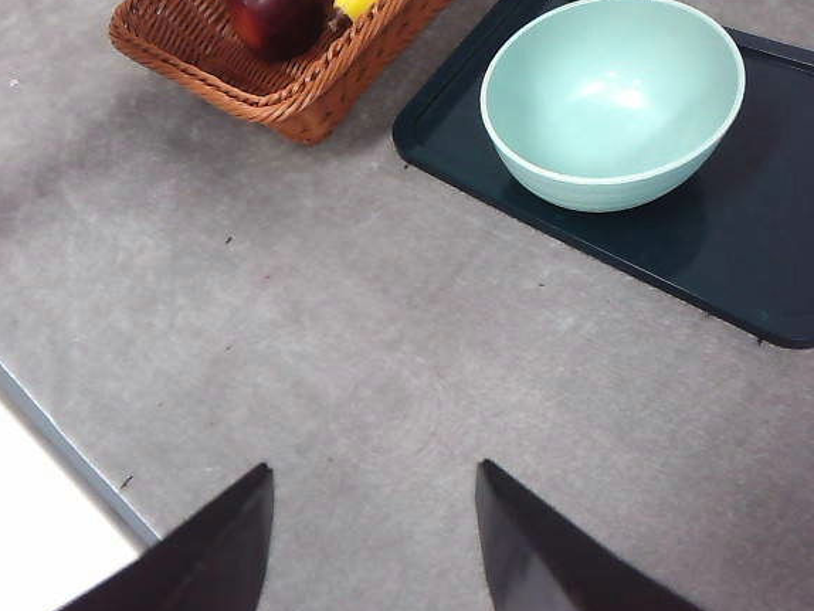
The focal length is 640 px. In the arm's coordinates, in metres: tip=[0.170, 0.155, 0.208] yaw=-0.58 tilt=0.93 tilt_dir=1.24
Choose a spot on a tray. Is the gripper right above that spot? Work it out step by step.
Tray: at (723, 243)
Spot straight below the gripper: (501, 604)
Gap right in the picture ≈ 0.125 m
Gap up in the picture ≈ 0.161 m
Picture right, in the arm's axes = (cos(yaw), sin(yaw)) = (cos(-0.58), sin(-0.58)) = (0.836, -0.548)
Picture up, in the arm's axes = (-sin(yaw), cos(yaw)) = (0.548, 0.836)
Move = gap right × picture right + gap up × picture up = 0.125 × (0.836, -0.548) + 0.161 × (0.548, 0.836) = (0.193, 0.066) m
New position = tip + move = (0.170, 0.155) + (0.193, 0.066) = (0.363, 0.221) m
Length of the move = √(0.193² + 0.066²) = 0.204 m
Lined up (within 0.02 m)? 0.204 ≥ 0.02, so no
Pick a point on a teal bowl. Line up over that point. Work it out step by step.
Teal bowl: at (613, 94)
Spot straight below the gripper: (501, 604)
Gap right in the picture ≈ 0.090 m
Gap up in the picture ≈ 0.264 m
Picture right, in the arm's axes = (cos(yaw), sin(yaw)) = (cos(-0.58), sin(-0.58)) = (0.836, -0.548)
Picture up, in the arm's axes = (-sin(yaw), cos(yaw)) = (0.548, 0.836)
Move = gap right × picture right + gap up × picture up = 0.090 × (0.836, -0.548) + 0.264 × (0.548, 0.836) = (0.220, 0.171) m
New position = tip + move = (0.170, 0.155) + (0.220, 0.171) = (0.390, 0.326) m
Length of the move = √(0.220² + 0.171²) = 0.279 m
Lined up already (within 0.02 m)? 0.279 ≥ 0.02, so no
